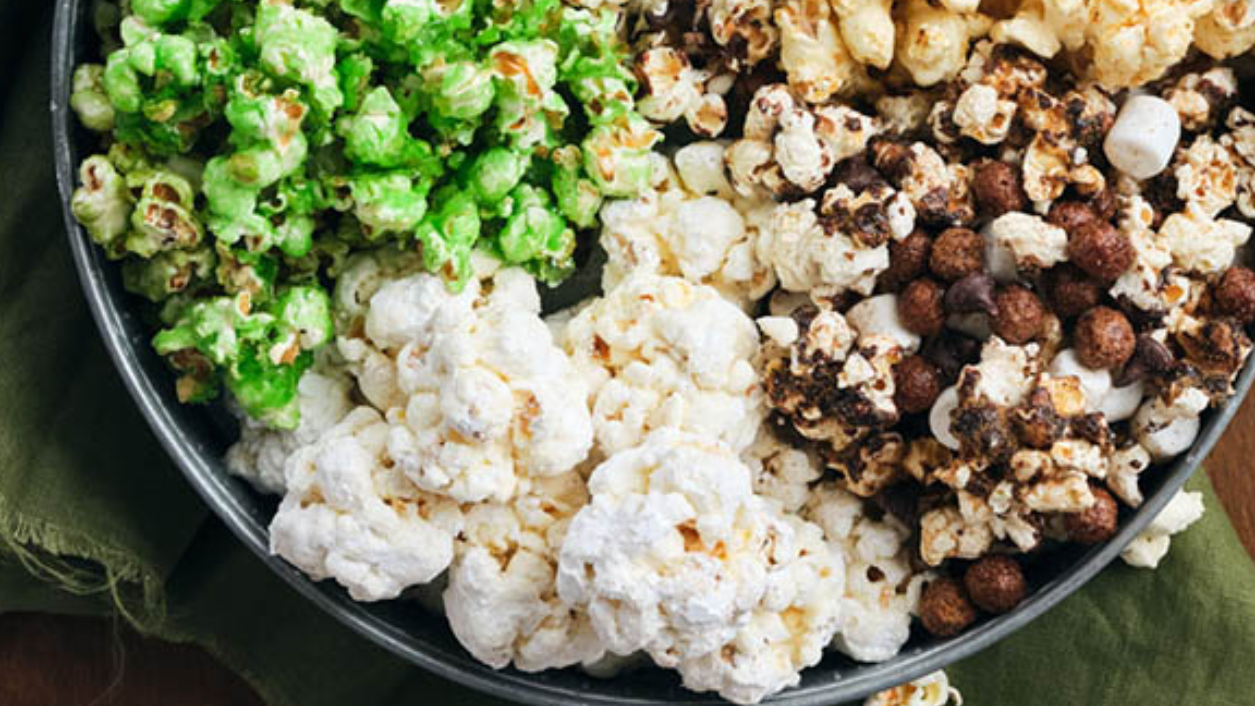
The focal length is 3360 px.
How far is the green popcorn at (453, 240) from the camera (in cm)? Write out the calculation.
Opposite edges: (453, 184), (453, 284)
True span ≈ 2.1 cm
Apparent span = 284 − 184 = 100 px
Depth = focal length × true span / apparent span = 3360 × 2.1 / 100 = 70.6 cm
